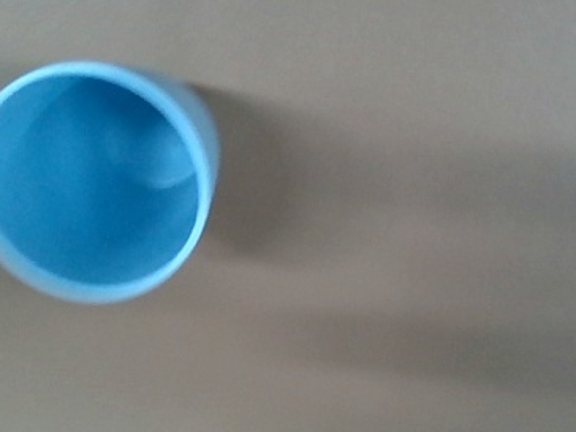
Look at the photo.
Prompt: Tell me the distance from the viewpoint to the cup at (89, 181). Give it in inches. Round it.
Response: 11 inches.

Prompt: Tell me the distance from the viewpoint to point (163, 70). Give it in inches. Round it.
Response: 12 inches.

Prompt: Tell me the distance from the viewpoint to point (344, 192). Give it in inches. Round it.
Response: 12 inches.

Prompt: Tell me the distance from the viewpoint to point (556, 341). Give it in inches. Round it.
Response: 13 inches.

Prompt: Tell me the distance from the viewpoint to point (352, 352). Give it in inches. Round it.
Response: 13 inches.

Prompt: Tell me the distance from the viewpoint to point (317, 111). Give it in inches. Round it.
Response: 12 inches.

